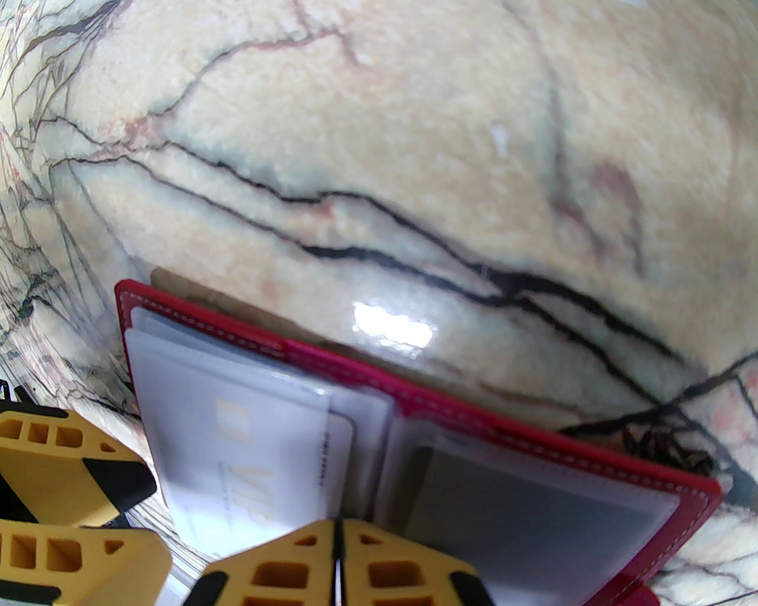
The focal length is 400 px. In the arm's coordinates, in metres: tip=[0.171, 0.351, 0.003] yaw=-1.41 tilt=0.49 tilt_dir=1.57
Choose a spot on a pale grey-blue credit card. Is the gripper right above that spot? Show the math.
Pale grey-blue credit card: at (237, 455)
Where the gripper would land: (354, 499)
Offset right in the picture: about -0.026 m
Offset up in the picture: about 0.013 m
Picture right, in the arm's axes = (cos(yaw), sin(yaw)) = (cos(-1.41), sin(-1.41)) = (0.160, -0.987)
Picture up, in the arm's axes = (-sin(yaw), cos(yaw)) = (0.987, 0.160)
Move = offset right * picture right + offset up * picture up = -0.026 * (0.160, -0.987) + 0.013 * (0.987, 0.160) = (0.009, 0.028) m
New position = tip + move = (0.171, 0.351) + (0.009, 0.028) = (0.180, 0.379) m
Distance to move = sqrt(0.009^2 + 0.028^2) = 0.029 m
Lined up (within 0.02 m)? 0.029 >= 0.02, so no
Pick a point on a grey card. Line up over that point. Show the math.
Grey card: at (521, 509)
Where the gripper would land: (354, 499)
Offset right in the picture: about 0.038 m
Offset up in the picture: about 0.022 m, ignoring height (the point only appears below the landing spot because of the viewpoint)
Picture right, in the arm's axes = (cos(yaw), sin(yaw)) = (cos(-1.41), sin(-1.41)) = (0.160, -0.987)
Picture up, in the arm's axes = (-sin(yaw), cos(yaw)) = (0.987, 0.160)
Move = offset right * picture right + offset up * picture up = 0.038 * (0.160, -0.987) + 0.022 * (0.987, 0.160) = (0.028, -0.034) m
New position = tip + move = (0.171, 0.351) + (0.028, -0.034) = (0.199, 0.317) m
Distance to move = sqrt(0.028^2 + (-0.034)^2) = 0.044 m
Already lined up (within 0.02 m)? 0.044 >= 0.02, so no
